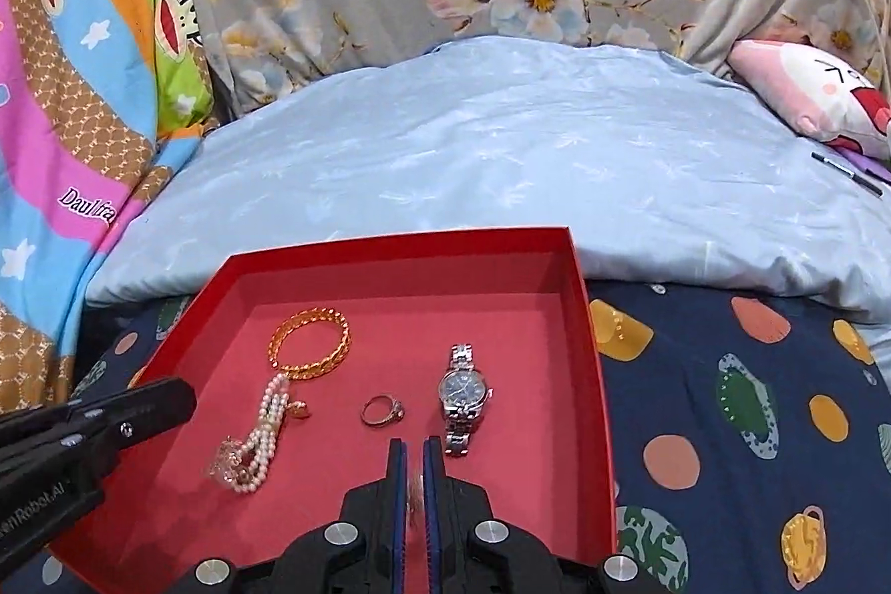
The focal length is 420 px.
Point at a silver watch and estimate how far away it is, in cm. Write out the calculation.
Pixel: (463, 387)
Opposite edges: (440, 402), (491, 396)
Apparent size = sqrt((491 - 440)^2 + (402 - 396)^2) = 51 px
True size: about 2.4 cm
Depth = focal length * true size / apparent size = 420 * 2.4 / 51 = 19.8 cm
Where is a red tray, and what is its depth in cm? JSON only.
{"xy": [503, 291], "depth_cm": 26.1}
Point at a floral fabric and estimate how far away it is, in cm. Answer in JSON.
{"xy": [277, 11], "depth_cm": 71.7}
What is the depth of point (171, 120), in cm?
67.7
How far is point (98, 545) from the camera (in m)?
0.16
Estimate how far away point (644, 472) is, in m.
0.16
